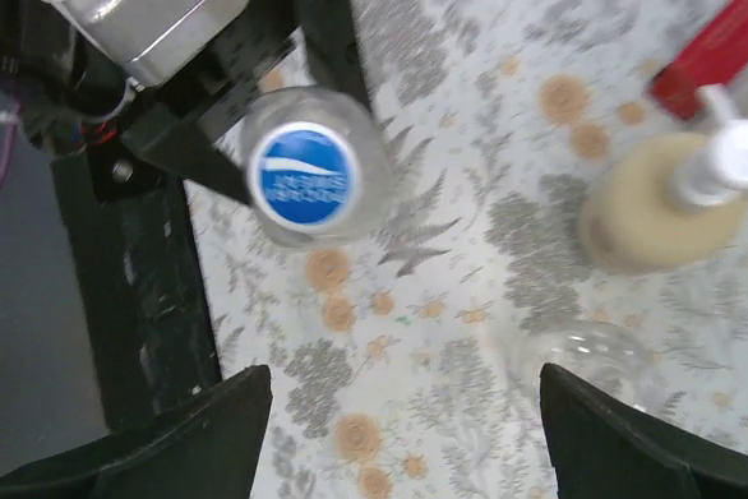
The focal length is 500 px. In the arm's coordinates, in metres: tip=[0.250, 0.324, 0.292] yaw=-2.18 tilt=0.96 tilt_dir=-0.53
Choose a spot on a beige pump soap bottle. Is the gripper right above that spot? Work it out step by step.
Beige pump soap bottle: pixel (673, 203)
Spot straight below the gripper: (447, 363)
Gap right in the image ~ 0.127 m
Gap up in the image ~ 0.086 m
Image right, in the arm's axes = (cos(yaw), sin(yaw)) = (cos(-2.18), sin(-2.18)) = (-0.572, -0.820)
Image up, in the arm's axes = (-sin(yaw), cos(yaw)) = (0.820, -0.572)
Move = gap right * image right + gap up * image up = 0.127 * (-0.572, -0.820) + 0.086 * (0.820, -0.572) = (-0.002, -0.153) m
Target = tip + move = (0.250, 0.324) + (-0.002, -0.153) = (0.248, 0.171) m
Length of the move = sqrt((-0.002)**2 + (-0.153)**2) = 0.153 m
Lined up (within 0.02 m)? 0.153 >= 0.02, so no
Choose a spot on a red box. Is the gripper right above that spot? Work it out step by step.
Red box: pixel (747, 24)
Spot straight below the gripper: (447, 363)
Gap right in the image ~ 0.209 m
Gap up in the image ~ 0.230 m
Image right, in the arm's axes = (cos(yaw), sin(yaw)) = (cos(-2.18), sin(-2.18)) = (-0.572, -0.820)
Image up, in the arm's axes = (-sin(yaw), cos(yaw)) = (0.820, -0.572)
Move = gap right * image right + gap up * image up = 0.209 * (-0.572, -0.820) + 0.230 * (0.820, -0.572) = (0.069, -0.303) m
Target = tip + move = (0.250, 0.324) + (0.069, -0.303) = (0.319, 0.021) m
Length of the move = sqrt(0.069**2 + (-0.303)**2) = 0.311 m
Lined up (within 0.02 m)? 0.311 >= 0.02, so no
